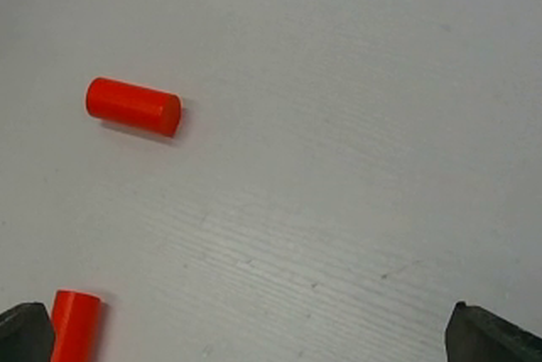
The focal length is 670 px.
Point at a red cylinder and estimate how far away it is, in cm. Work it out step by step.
Pixel: (120, 102)
Opposite edges: (87, 93), (180, 118)
Apparent span = sqrt((180 - 87)^2 + (118 - 93)^2) = 96 px
Actual span ≈ 5.4 cm
Distance = focal length * actual span / apparent span = 670 * 5.4 / 96 = 37.7 cm
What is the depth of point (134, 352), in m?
0.349
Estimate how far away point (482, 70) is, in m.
0.347
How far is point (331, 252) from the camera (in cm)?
33.9
